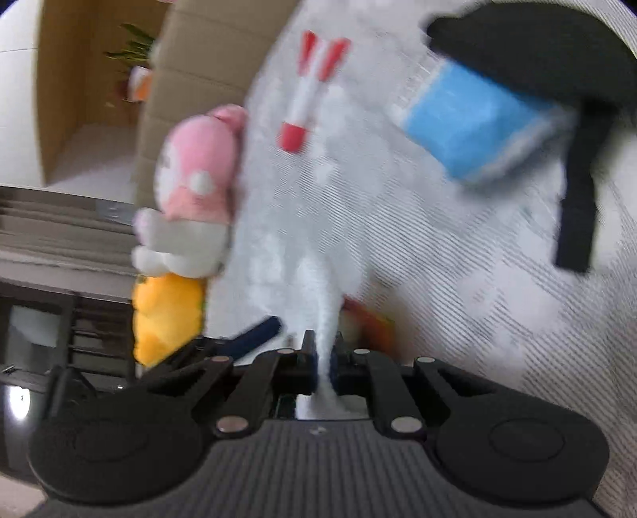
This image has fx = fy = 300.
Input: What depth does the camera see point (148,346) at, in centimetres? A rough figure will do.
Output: Point (148,346) lies at roughly 71 cm from the camera.
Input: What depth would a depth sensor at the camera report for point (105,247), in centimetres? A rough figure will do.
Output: From the viewpoint of this photo, point (105,247) is 162 cm away.
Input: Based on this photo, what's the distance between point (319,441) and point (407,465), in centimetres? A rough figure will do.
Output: Between point (319,441) and point (407,465), the distance is 2 cm.
